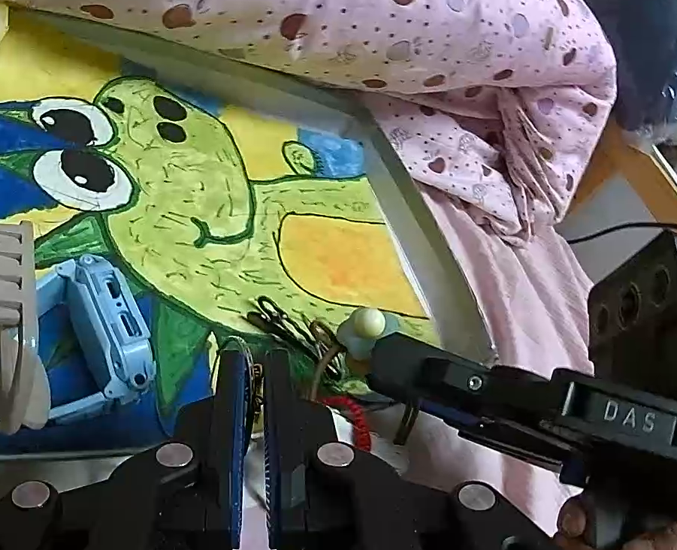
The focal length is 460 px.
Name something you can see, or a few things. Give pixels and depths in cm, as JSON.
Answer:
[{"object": "shallow tray", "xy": [426, 236], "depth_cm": 34.9}, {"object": "blue clip", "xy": [110, 333], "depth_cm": 13.2}]

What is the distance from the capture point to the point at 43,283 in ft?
0.437

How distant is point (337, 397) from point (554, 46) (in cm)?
32.9

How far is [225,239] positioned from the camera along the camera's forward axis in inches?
9.66

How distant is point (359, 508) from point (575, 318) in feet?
1.607

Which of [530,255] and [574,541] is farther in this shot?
[530,255]

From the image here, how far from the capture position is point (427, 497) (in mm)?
74

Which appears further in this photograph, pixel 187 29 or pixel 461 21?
pixel 461 21

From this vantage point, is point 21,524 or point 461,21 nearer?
point 21,524

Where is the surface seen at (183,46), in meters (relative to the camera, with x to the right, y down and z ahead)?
(-0.098, -0.152, 0.266)

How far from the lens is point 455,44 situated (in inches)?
11.28

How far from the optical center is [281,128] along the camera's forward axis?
1.133 ft

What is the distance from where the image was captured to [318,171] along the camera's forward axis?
13.59 inches

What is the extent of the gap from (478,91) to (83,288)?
43.8 centimetres

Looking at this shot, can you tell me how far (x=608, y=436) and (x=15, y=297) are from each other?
0.532ft

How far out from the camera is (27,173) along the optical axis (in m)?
0.182

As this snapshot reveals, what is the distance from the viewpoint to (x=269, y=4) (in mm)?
219

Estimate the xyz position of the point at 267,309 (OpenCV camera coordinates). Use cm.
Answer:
(-3.6, 1.8, 23.4)
